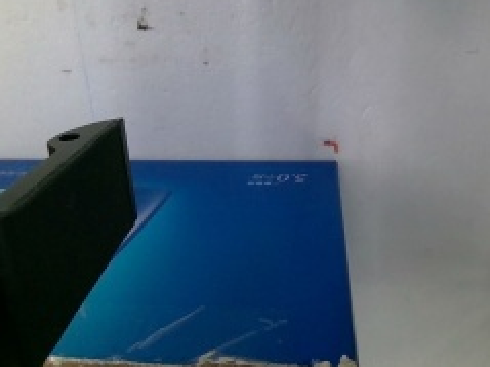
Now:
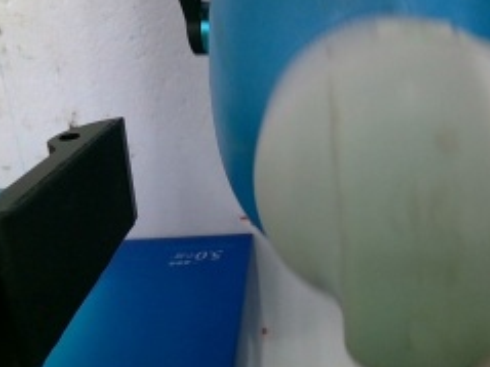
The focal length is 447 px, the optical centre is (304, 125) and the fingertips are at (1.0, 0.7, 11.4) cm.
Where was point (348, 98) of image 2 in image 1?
out of view
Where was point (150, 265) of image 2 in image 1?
[222, 187]
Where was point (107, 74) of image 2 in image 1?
out of view
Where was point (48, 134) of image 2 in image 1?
[113, 33]
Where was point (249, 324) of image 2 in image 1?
[343, 254]
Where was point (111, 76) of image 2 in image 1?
out of view
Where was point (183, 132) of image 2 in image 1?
[266, 37]
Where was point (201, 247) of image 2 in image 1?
[282, 170]
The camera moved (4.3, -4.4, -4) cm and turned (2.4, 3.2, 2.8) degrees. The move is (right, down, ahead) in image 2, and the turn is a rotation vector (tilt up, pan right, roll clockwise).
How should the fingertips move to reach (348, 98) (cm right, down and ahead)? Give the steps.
Match in image 1: out of view, so can't triangulate
Depth ≈ 6.2 cm
Right of the camera = (x - centre x) * depth / focal length = (348 - 304) * 6.2 / 447 = 0.6 cm
Down from the camera = (y - centre y) * depth / focal length = (98 - 125) * 6.2 / 447 = -0.4 cm
From the fingertips = (right, down, depth) - fingertips = (0.6, -0.4, 6.2) - (1.0, 0.7, 11.4) = (-0.4, -1.1, -5.2) cm
Between the fingers? no
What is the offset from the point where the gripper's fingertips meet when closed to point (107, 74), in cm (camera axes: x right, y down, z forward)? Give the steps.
Match in image 1: out of view, so can't triangulate
Depth ≈ 29.2 cm
Right of the camera = (x - centre x) * depth / focal length = (107 - 304) * 29.2 / 447 = -12.9 cm
Down from the camera = (y - centre y) * depth / focal length = (74 - 125) * 29.2 / 447 = -3.3 cm
From the fingertips = (right, down, depth) - fingertips = (-12.9, -3.3, 29.2) - (1.0, 0.7, 11.4) = (-13.9, -4.0, 17.8) cm
Between the fingers? no
